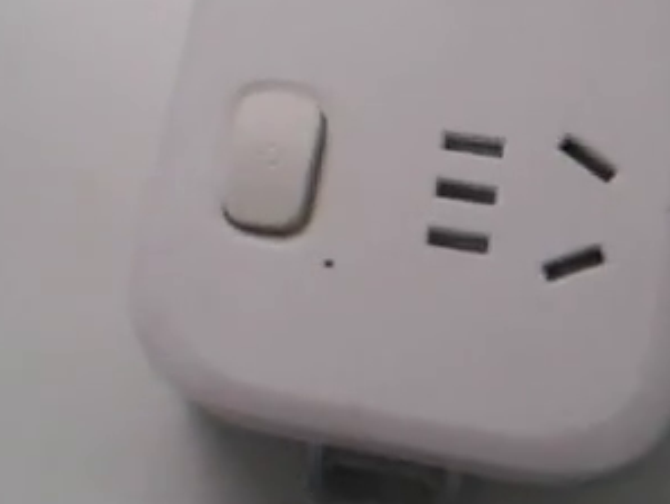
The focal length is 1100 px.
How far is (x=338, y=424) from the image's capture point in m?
0.136

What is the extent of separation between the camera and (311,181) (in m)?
0.142

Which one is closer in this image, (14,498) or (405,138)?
(405,138)

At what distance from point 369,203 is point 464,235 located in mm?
13

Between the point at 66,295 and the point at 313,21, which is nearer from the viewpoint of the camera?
the point at 313,21

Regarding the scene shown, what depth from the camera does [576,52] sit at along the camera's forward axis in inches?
5.65

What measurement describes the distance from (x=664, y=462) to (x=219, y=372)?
0.219ft

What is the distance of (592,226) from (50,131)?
90 mm

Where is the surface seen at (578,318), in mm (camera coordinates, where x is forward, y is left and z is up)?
(136, -30, -8)

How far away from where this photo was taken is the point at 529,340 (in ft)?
0.444

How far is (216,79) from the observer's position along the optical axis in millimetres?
148

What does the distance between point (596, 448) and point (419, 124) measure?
0.046m

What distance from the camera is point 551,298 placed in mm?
137

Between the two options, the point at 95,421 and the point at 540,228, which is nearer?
the point at 540,228

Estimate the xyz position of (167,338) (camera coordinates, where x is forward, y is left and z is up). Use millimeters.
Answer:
(140, 21, -11)

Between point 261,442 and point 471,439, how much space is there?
0.041m

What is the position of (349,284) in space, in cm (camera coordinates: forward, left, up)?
(13.9, -0.2, -0.4)

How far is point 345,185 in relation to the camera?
0.142 m

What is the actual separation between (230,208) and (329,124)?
0.017 meters

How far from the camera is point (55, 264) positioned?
6.83 inches

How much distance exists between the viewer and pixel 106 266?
17.3 cm
